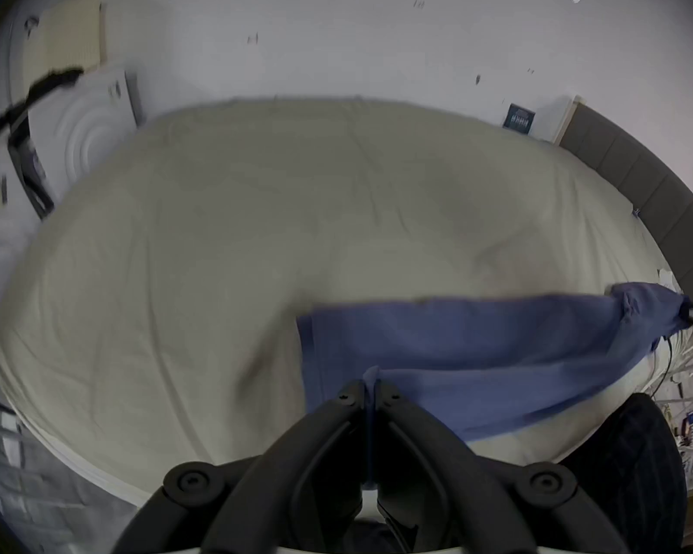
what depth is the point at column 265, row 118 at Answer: Maybe 57.4 cm.
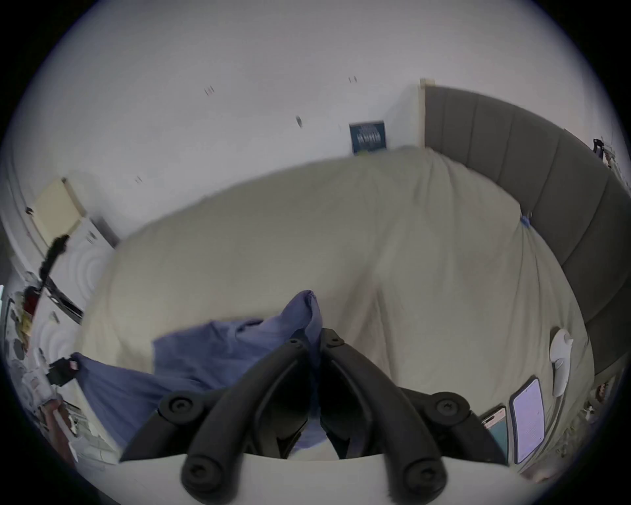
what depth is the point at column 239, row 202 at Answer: Maybe 65.7 cm.
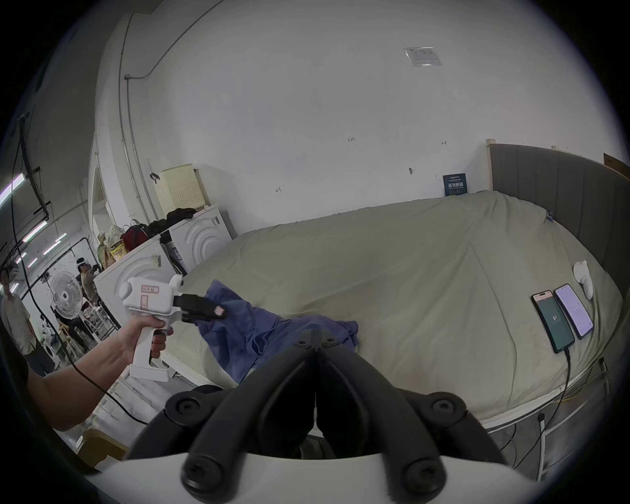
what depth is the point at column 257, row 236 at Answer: Maybe 131.8 cm.
